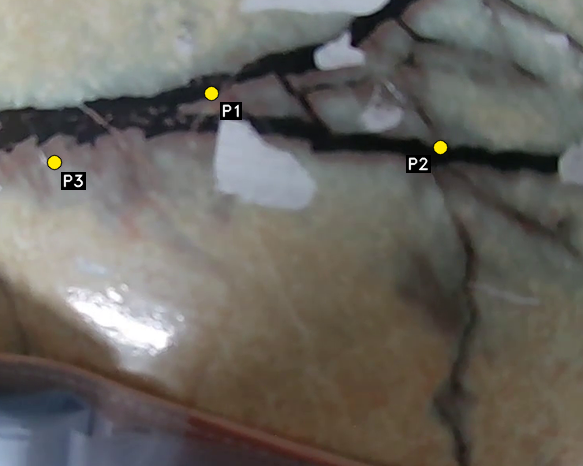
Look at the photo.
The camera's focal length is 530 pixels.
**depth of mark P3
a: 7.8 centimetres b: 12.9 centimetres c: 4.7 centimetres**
a

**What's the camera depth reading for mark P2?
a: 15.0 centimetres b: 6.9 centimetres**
b

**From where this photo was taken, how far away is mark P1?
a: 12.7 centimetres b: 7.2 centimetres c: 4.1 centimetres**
b

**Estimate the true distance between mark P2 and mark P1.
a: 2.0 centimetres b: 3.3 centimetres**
b

